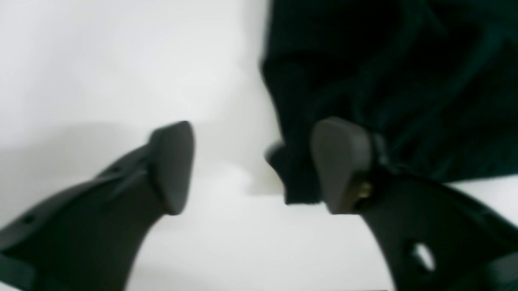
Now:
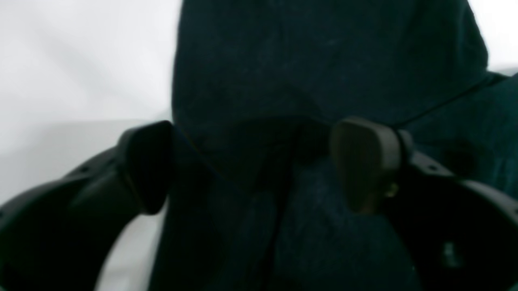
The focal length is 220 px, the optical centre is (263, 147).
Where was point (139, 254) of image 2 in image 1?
out of view
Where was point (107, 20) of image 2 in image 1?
out of view
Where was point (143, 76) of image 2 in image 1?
out of view
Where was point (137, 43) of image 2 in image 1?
out of view
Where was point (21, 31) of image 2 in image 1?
out of view
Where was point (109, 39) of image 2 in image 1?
out of view
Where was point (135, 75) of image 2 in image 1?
out of view
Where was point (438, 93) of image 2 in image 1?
out of view
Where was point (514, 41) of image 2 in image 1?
out of view
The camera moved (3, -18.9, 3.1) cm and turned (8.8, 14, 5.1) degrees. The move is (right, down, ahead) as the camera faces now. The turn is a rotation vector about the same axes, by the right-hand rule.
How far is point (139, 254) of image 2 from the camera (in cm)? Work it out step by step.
In image 1: out of view, so can't triangulate
Depth by eye ~ 12.2 cm
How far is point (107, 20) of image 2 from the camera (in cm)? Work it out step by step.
In image 1: out of view, so can't triangulate
Depth by eye ~ 11.7 cm
